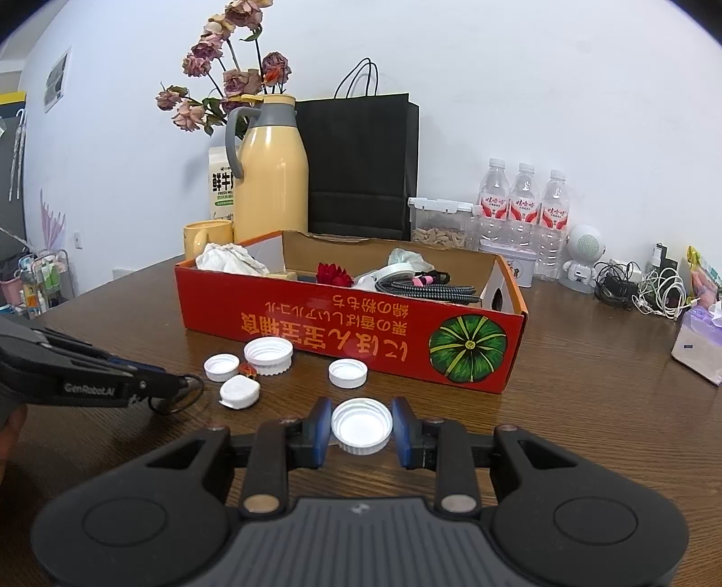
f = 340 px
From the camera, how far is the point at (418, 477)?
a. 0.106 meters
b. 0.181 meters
b. 0.181 meters
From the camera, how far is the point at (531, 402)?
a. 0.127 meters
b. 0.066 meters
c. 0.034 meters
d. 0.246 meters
d. 0.246 meters
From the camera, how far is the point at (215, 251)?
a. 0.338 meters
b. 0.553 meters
a. 0.338 meters
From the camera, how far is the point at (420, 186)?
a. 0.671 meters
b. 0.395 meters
a. 0.671 meters
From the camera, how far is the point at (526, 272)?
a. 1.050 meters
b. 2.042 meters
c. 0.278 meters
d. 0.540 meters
d. 0.540 meters
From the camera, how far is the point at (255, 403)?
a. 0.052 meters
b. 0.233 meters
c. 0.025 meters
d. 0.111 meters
b. 0.233 meters
